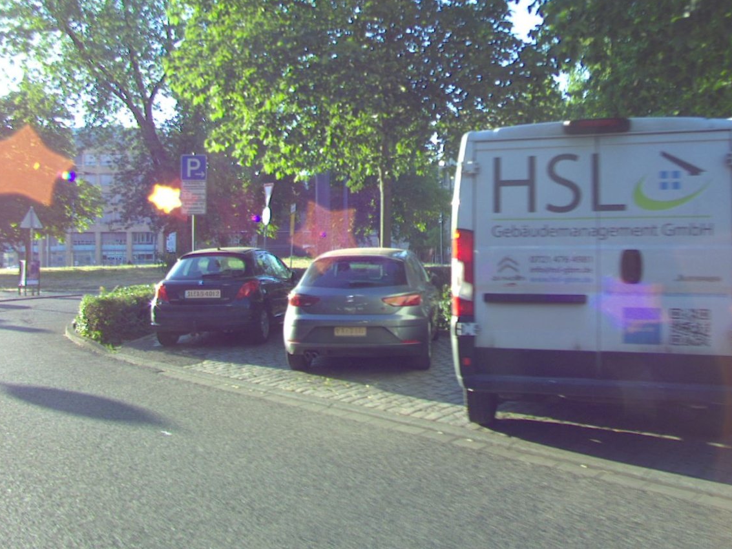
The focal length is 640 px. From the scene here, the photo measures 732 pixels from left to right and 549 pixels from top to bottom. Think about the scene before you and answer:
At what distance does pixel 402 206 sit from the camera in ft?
132

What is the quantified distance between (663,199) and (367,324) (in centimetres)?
368

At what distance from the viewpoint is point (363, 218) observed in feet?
134

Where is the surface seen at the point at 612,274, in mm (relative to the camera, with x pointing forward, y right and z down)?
(4208, 1632, -2)

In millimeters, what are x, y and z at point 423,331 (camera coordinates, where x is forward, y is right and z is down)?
(7260, 658, 612)

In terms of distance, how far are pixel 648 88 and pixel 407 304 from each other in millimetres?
3852

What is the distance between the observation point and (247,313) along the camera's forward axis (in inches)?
373

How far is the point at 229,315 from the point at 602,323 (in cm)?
633

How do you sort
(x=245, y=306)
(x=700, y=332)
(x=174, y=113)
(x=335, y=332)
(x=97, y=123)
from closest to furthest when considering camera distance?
(x=700, y=332)
(x=335, y=332)
(x=245, y=306)
(x=97, y=123)
(x=174, y=113)

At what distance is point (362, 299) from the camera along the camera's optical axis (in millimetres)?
7149

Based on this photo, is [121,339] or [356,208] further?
[356,208]

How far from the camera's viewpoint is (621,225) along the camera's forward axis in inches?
165

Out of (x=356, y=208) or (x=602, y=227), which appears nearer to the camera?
(x=602, y=227)

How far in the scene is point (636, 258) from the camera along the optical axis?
4.16m

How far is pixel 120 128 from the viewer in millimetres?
34468

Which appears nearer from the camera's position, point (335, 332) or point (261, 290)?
point (335, 332)

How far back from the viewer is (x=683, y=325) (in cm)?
416

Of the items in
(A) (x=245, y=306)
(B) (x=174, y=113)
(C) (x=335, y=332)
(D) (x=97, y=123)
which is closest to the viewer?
(C) (x=335, y=332)

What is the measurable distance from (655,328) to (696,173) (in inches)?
39.5

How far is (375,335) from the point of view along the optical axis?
708 cm

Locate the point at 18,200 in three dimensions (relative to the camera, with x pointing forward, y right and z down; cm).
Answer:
(4675, -2471, -518)

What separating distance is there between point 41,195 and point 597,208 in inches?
1931

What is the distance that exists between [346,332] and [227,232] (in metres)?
28.8
